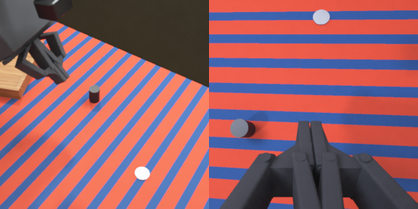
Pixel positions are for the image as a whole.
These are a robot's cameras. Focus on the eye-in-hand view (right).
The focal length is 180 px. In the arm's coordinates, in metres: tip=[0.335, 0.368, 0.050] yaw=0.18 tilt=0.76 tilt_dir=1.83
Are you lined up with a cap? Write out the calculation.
Cap: pixel (242, 128)
Spot straight below the gripper: (307, 138)
Error right in the image ≈ -0.065 m
Error up in the image ≈ 0.010 m
Image right, in the arm's axes = (cos(yaw), sin(yaw)) = (cos(0.18), sin(0.18)) = (0.984, 0.179)
Image up, in the arm's axes = (-sin(yaw), cos(yaw)) = (-0.179, 0.984)
Move = error right × image right + error up × image up = -0.065 × (0.984, 0.179) + 0.010 × (-0.179, 0.984) = (-0.066, -0.002) m
Target = tip + move = (0.335, 0.368) + (-0.066, -0.002) = (0.269, 0.366) m
Distance to move = √((-0.066)² + (-0.002)²) = 0.066 m
Lined up (within 0.02 m)? 0.066 ≥ 0.02, so no
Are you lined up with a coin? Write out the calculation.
Coin: pixel (321, 17)
Spot straight below the gripper: (307, 138)
Error right in the image ≈ 0.020 m
Error up in the image ≈ 0.151 m
Image right, in the arm's axes = (cos(yaw), sin(yaw)) = (cos(0.18), sin(0.18)) = (0.984, 0.179)
Image up, in the arm's axes = (-sin(yaw), cos(yaw)) = (-0.179, 0.984)
Move = error right × image right + error up × image up = 0.020 × (0.984, 0.179) + 0.151 × (-0.179, 0.984) = (-0.007, 0.152) m
Target = tip + move = (0.335, 0.368) + (-0.007, 0.152) = (0.328, 0.520) m
Distance to move = √((-0.007)² + 0.152²) = 0.152 m
Lined up (within 0.02 m)? 0.152 ≥ 0.02, so no
